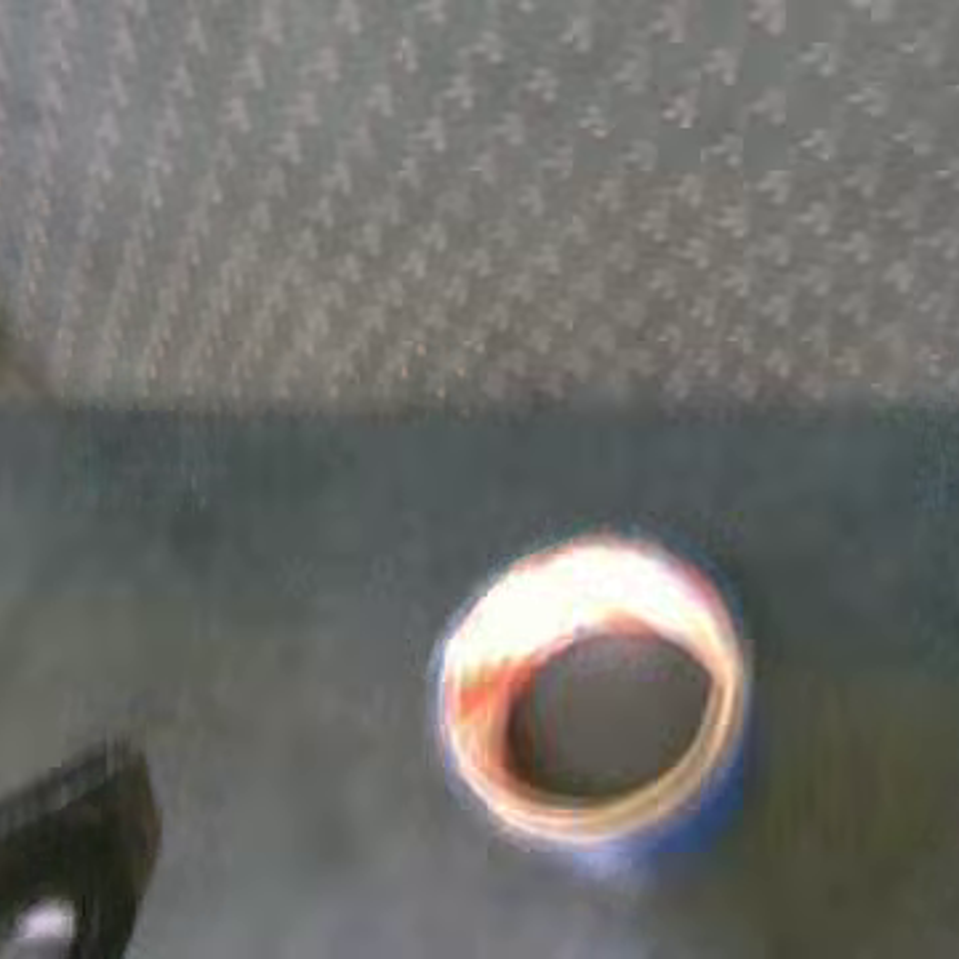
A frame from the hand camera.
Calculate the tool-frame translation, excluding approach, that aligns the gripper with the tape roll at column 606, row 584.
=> right by 0.4 inches / down by 3.5 inches
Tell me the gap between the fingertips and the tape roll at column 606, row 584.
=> 7.2 inches
